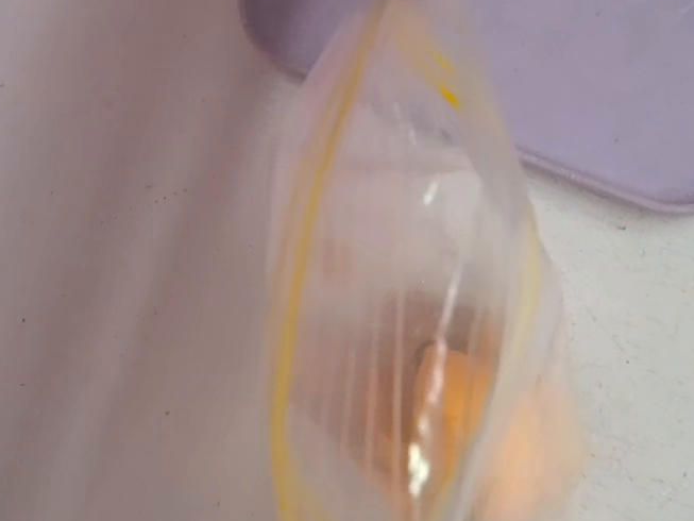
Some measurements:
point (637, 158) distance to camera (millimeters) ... 253
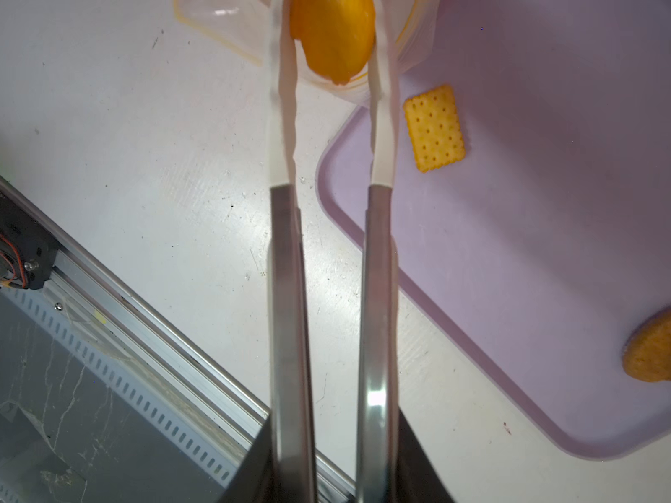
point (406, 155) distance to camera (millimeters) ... 212
